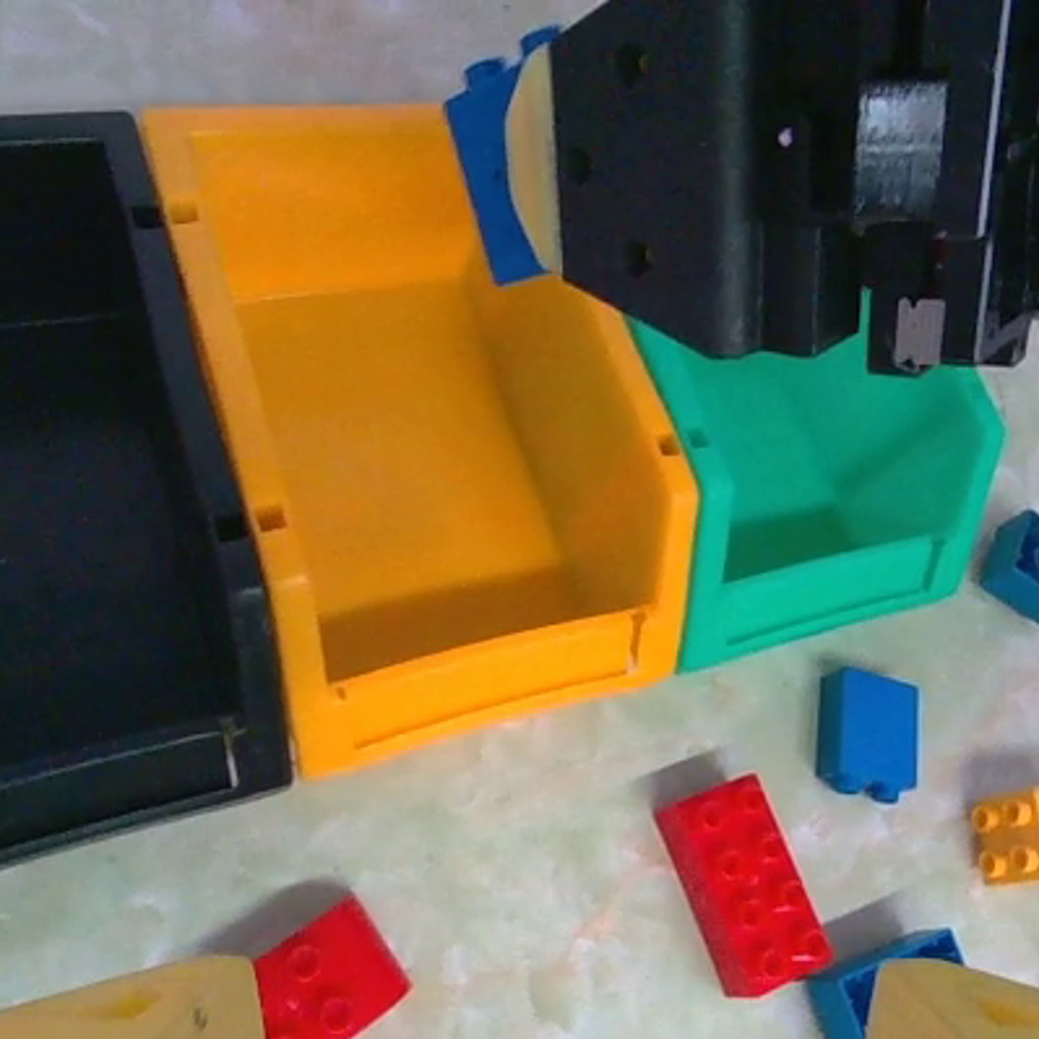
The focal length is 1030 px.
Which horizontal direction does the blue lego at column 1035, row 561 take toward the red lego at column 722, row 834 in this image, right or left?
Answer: left
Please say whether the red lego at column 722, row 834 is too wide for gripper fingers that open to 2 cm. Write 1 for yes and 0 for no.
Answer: 1
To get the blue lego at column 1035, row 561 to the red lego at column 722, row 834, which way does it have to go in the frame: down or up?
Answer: down
